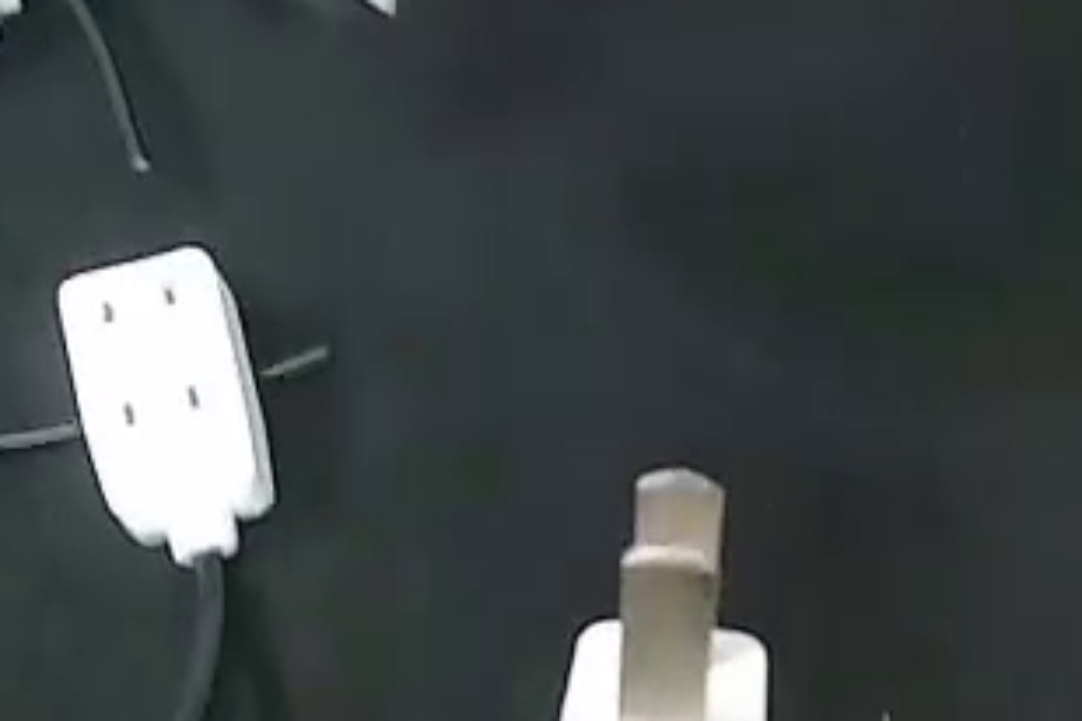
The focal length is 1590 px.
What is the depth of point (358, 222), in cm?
33.9
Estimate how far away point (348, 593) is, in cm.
30.5
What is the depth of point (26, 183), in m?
0.346
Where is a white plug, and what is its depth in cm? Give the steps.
Location: (152, 327)
Opposite edges: (136, 262), (202, 556)
Span in the image = sqrt((202 - 136)^2 + (556 - 262)^2) = 301 px
Real span ≈ 5.8 cm
Distance from the camera = focal length * real span / span in the image = 1590 * 5.8 / 301 = 30.6 cm
